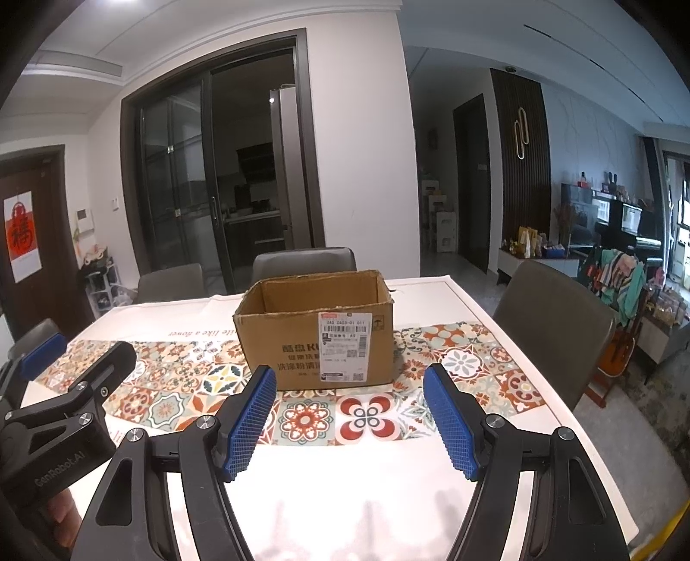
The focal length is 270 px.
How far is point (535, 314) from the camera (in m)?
0.48
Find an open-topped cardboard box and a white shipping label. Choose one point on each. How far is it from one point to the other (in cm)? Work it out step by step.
Open-topped cardboard box: at (302, 341), depth ~ 37.4 cm
White shipping label: at (345, 345), depth ~ 38.0 cm
Offset across the image ~ 6.2 cm
Depth offset = 38.0 - 37.4 = 0.6 cm
Distance = sqrt(offset across the image**2 + depth offset**2) = sqrt(6.2**2 + 0.6**2) = 6.2 cm
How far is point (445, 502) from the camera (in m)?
0.22
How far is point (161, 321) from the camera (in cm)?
70.3
